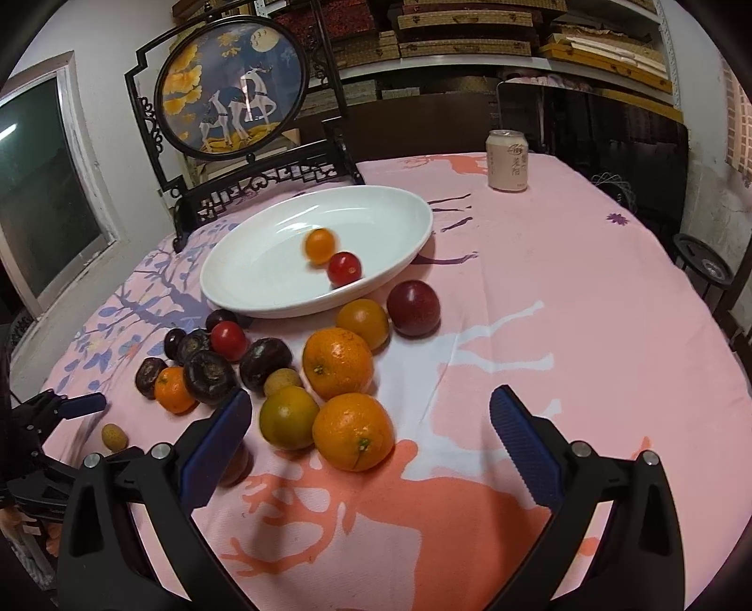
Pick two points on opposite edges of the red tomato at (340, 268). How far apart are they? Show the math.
Real size ≈ 2.8 cm
Endpoints: (327, 273), (360, 262)
Size in pixels = √((360 − 327)² + (273 − 262)²) = 35 px
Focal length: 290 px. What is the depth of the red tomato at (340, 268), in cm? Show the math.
Depth = focal length × real size ÷ size in pixels = 290 × 2.8 ÷ 35 = 23.2 cm
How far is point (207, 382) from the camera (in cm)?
17.0
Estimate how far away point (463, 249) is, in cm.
26.8
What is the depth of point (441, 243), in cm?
28.4
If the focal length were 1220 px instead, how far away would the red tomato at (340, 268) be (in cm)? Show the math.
Depth = focal length × real size ÷ size in pixels = 1220 × 2.8 ÷ 35 = 97.6 cm
